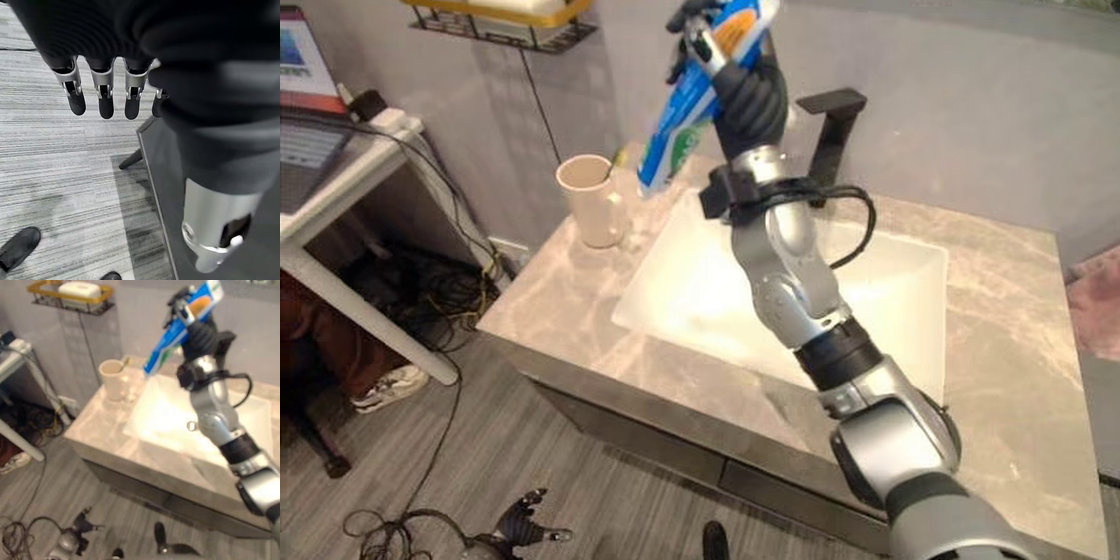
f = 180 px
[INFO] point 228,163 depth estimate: 6.9 centimetres
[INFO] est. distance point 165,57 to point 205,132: 2.9 centimetres
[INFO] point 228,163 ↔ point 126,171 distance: 63.2 centimetres
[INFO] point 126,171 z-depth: 68.6 centimetres
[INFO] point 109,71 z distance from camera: 14.7 centimetres
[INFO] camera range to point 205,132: 6.5 centimetres
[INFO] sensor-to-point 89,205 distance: 58.6 centimetres
